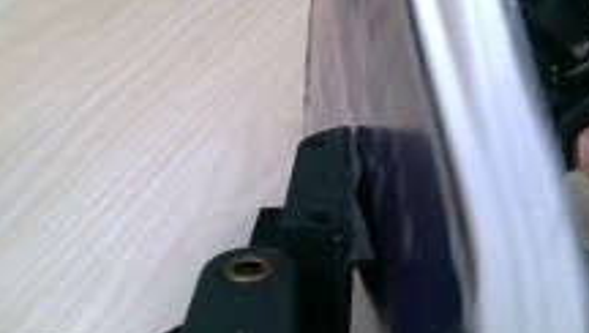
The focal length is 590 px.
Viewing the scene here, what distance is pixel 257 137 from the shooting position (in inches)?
15.03

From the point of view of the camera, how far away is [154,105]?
395 millimetres

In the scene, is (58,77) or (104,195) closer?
(104,195)

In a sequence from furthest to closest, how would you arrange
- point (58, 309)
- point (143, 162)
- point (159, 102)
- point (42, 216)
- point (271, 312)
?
point (159, 102)
point (143, 162)
point (42, 216)
point (58, 309)
point (271, 312)

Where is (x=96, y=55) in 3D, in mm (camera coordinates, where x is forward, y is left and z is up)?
(421, 135, 76)

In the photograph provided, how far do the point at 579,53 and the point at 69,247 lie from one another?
27.2cm

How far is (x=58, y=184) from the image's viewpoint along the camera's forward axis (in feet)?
1.167

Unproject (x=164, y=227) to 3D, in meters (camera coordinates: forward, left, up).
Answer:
(0.340, 0.071, -0.034)

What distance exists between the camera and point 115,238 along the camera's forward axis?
335 mm

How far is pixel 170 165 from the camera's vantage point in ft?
1.204

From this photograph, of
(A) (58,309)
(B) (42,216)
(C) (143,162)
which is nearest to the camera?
(A) (58,309)

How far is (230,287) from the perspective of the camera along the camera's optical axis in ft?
0.240

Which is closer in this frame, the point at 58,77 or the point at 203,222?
the point at 203,222

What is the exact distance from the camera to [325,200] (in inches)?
3.46

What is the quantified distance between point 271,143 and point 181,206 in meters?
0.069

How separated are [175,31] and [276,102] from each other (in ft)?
0.330

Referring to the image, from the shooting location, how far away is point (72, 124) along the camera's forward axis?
383 mm

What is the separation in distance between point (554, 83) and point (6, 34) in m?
0.369

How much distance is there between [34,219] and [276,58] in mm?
188

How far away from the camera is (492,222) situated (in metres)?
0.054

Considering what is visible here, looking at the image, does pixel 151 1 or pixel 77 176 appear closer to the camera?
pixel 77 176

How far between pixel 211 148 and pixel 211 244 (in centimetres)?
6.8

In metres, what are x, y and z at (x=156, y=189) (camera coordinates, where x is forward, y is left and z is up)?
(0.356, 0.079, -0.013)
